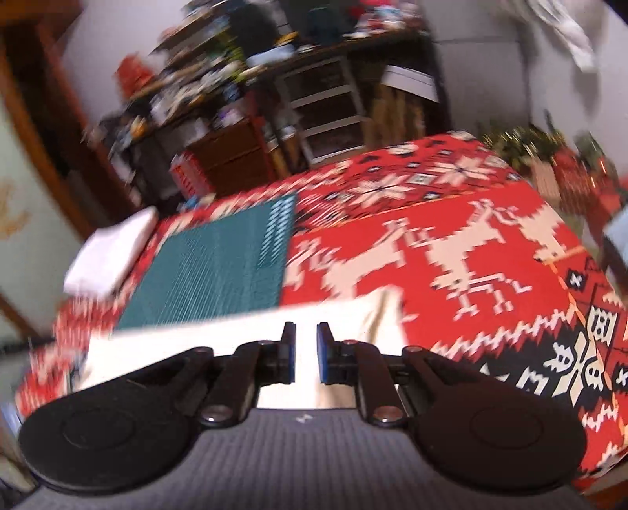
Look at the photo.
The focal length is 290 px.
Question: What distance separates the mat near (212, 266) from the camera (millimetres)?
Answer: 425 millimetres from the camera.

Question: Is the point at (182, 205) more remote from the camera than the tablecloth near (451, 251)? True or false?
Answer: True.

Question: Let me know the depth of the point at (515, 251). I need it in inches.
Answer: 9 inches from the camera.

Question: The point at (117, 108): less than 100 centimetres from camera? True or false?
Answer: False.

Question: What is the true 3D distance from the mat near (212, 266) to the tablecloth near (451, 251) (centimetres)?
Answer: About 33 centimetres.

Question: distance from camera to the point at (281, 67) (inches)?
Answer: The camera is 50 inches from the point at (281, 67).

